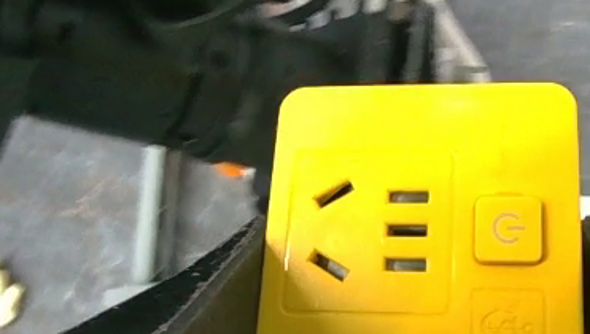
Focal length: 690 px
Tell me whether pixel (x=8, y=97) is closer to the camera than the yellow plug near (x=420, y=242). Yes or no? no
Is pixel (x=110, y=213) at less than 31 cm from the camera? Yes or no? no
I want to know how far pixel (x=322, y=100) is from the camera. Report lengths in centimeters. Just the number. 13
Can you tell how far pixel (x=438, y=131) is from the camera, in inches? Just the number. 5
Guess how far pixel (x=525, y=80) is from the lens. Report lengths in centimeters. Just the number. 36
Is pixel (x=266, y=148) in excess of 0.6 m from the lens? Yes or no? no
